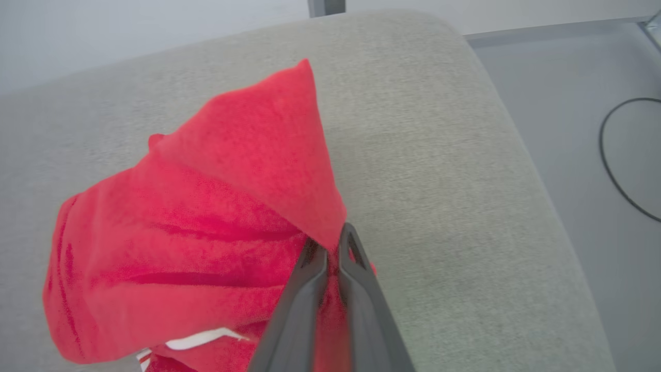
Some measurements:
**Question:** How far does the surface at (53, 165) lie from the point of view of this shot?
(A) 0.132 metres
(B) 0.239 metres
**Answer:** B

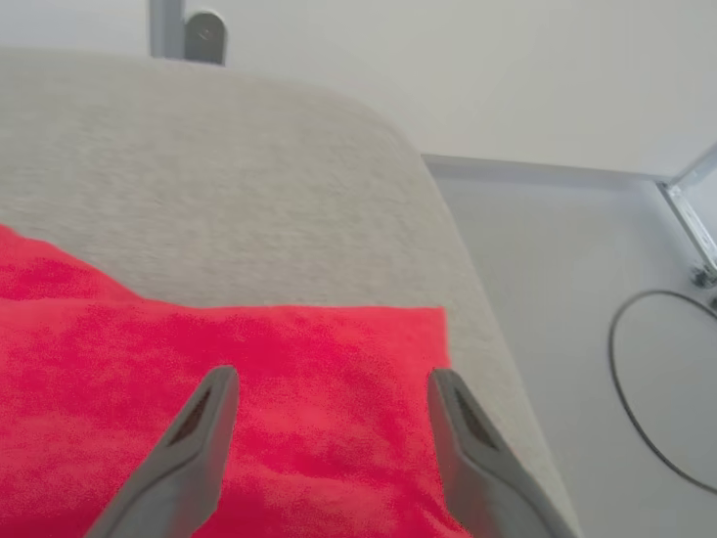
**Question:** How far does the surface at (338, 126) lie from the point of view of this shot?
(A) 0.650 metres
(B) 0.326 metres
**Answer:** B

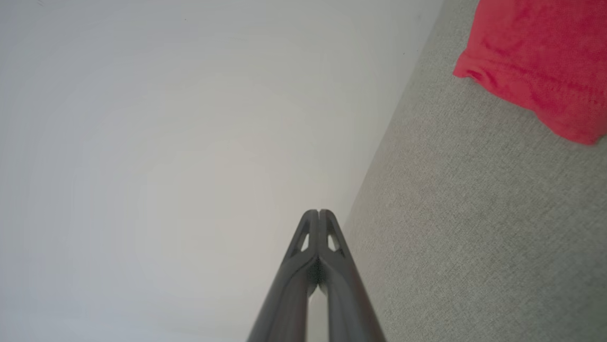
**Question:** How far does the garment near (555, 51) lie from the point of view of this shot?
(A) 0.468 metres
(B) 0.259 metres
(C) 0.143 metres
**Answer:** C

